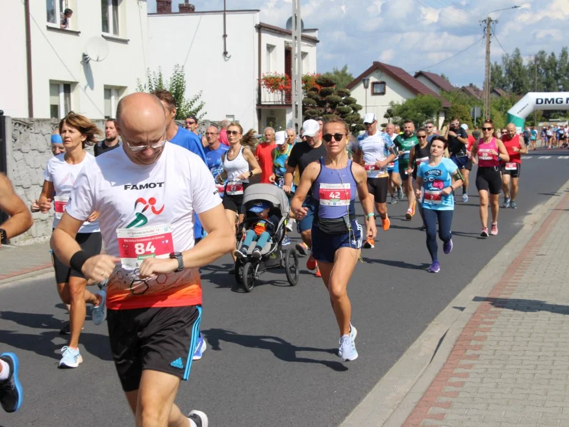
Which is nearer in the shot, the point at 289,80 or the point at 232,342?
the point at 232,342

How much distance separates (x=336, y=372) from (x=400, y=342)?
42.7 inches

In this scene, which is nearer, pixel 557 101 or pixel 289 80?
pixel 289 80

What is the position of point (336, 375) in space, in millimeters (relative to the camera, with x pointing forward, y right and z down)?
(5851, 400, 1242)

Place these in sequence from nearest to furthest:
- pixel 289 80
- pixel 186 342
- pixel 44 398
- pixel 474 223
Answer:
pixel 186 342 → pixel 44 398 → pixel 474 223 → pixel 289 80

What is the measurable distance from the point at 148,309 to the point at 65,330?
13.1 feet

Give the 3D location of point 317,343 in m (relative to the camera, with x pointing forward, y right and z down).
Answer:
(6.73, 0.29, 1.14)

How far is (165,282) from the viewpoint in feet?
11.5

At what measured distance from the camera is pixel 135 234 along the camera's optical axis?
3424 millimetres

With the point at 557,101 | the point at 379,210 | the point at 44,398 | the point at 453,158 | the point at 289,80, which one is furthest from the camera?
the point at 557,101

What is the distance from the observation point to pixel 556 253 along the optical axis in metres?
11.5

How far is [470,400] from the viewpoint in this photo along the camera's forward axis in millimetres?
5070

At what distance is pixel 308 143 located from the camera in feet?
31.8

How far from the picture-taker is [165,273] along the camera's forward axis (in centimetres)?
338

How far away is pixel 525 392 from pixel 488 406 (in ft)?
1.35

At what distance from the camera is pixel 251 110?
37573 millimetres

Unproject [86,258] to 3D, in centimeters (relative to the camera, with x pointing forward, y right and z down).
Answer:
(337, -88, 20)

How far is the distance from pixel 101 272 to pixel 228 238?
65 centimetres

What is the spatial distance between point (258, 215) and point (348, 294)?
160cm

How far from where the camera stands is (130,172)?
11.4 feet

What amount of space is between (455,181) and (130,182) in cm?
785

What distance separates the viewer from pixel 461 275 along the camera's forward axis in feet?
32.9

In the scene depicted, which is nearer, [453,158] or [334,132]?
[334,132]
